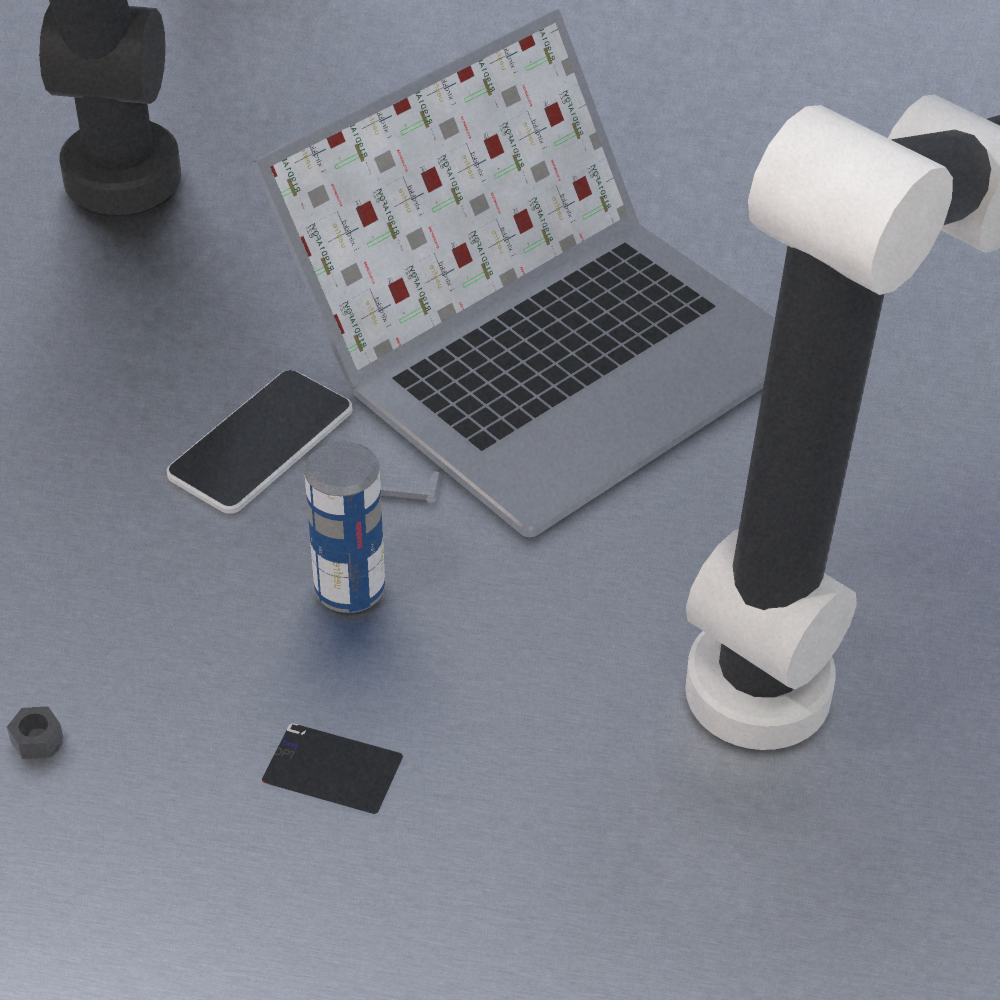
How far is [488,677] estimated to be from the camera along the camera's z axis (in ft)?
5.05

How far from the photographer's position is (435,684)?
1533mm

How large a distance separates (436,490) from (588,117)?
1.285 feet

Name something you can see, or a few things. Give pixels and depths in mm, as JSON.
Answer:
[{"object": "can", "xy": [345, 526], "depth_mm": 1506}, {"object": "card", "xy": [333, 768], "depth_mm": 1480}]

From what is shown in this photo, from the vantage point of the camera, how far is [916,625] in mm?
1575

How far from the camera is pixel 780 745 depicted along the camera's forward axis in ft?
4.88

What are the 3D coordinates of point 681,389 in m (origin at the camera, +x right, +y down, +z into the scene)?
(0.148, -0.090, 1.731)

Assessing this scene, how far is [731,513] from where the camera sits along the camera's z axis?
1.65m

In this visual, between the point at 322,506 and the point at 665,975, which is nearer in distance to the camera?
the point at 665,975

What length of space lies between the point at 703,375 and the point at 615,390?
0.07 m

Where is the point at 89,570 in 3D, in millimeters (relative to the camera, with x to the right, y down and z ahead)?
(-310, 53, 1607)

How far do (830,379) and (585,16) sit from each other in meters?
0.94

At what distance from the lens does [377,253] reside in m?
1.73

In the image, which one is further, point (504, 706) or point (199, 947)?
point (504, 706)

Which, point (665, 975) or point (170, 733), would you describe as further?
point (170, 733)

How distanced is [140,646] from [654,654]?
0.38 metres

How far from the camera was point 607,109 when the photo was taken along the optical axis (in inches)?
79.22

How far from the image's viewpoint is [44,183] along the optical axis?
1.93 metres
